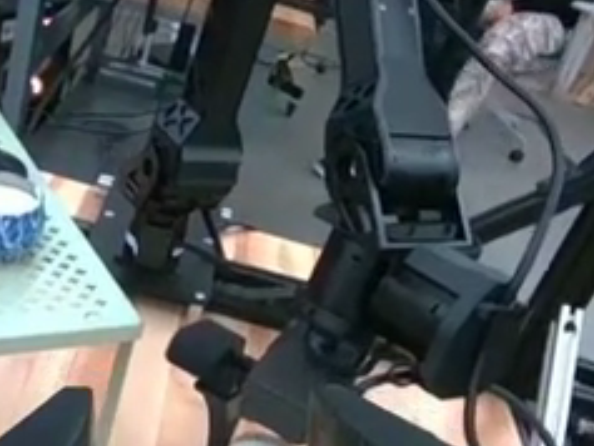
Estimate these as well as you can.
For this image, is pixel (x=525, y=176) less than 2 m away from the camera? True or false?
False
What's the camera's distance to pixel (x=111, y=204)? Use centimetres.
Around 83.8 cm.
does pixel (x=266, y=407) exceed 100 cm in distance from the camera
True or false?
False
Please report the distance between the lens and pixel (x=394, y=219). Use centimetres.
Around 50.6 cm.
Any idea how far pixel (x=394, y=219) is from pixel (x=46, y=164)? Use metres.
Around 1.877 m.
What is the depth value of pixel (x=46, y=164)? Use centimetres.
It's roughly 221.5 cm from the lens.
